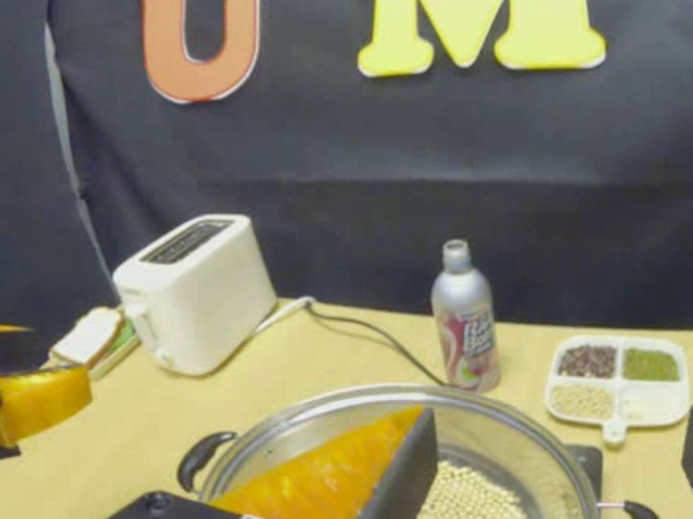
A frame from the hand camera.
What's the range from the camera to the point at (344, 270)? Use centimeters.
86.2 cm

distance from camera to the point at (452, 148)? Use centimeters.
68.7 cm

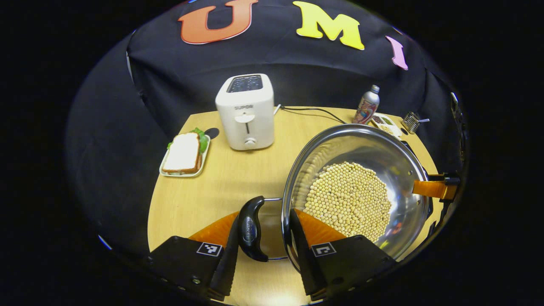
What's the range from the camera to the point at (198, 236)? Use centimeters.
7.6 cm

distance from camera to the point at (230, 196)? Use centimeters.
25.9 cm

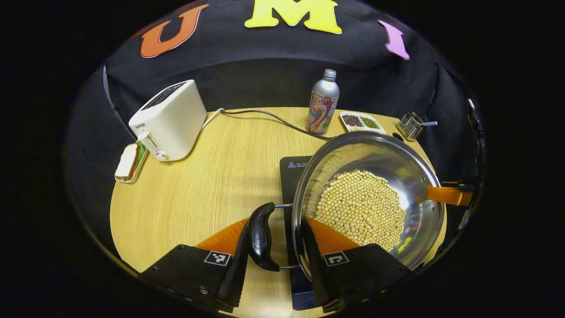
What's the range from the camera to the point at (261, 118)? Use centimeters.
39.3 cm

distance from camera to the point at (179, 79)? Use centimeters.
33.3 cm

